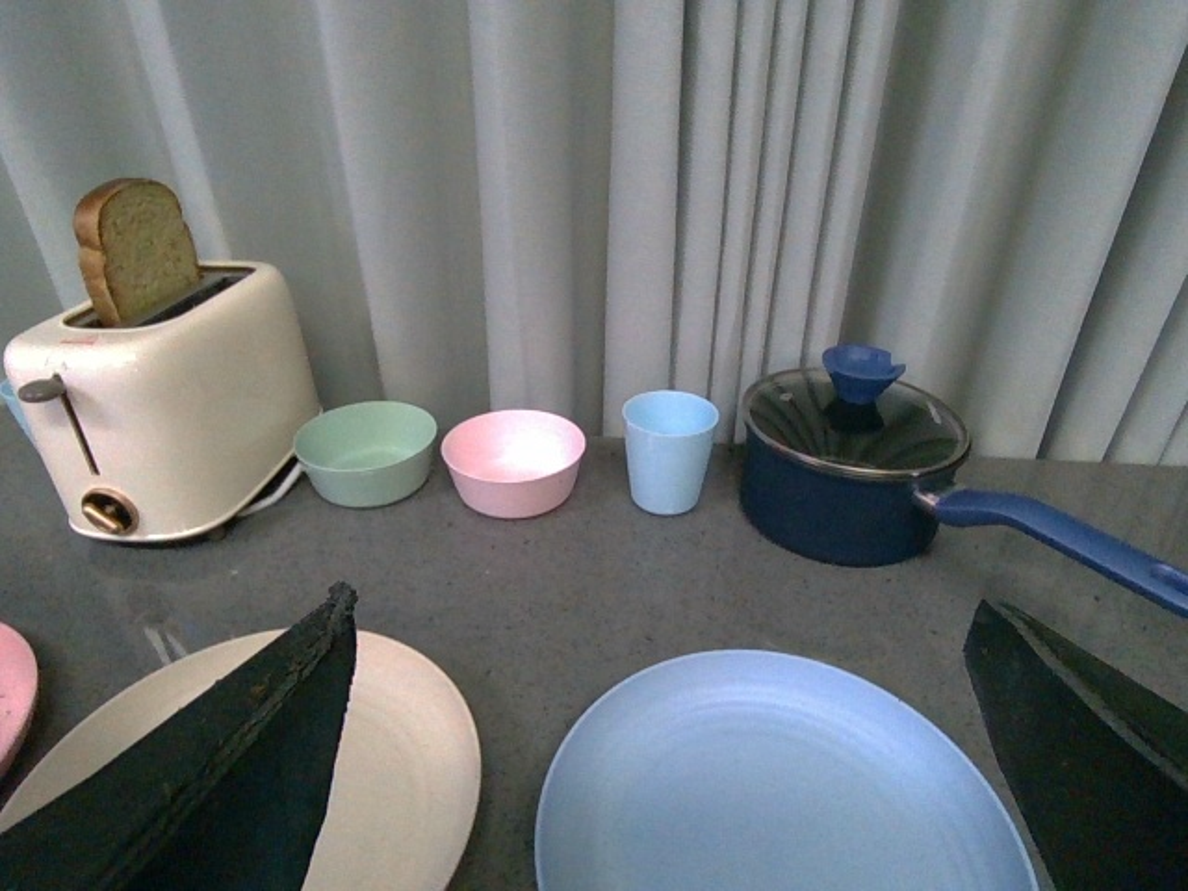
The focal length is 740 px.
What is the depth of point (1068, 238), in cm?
59.4
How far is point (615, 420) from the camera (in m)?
0.710
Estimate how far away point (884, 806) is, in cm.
37.2
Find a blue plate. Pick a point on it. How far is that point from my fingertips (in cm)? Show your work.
Where the fingertips would meet: at (652, 620), depth ≈ 10.0 cm
Blue plate: at (780, 780), depth ≈ 38.4 cm
Forward = object depth - fingertip depth = 38.4 - 10.0 = 28.4 cm
Right of the fingertips ≈ 8.9 cm
Down from the fingertips ≈ 14.8 cm
Distance = sqrt(forward^2 + right^2 + down^2) = sqrt(28.4^2 + 8.9^2 + 14.8^2) = 33.2 cm
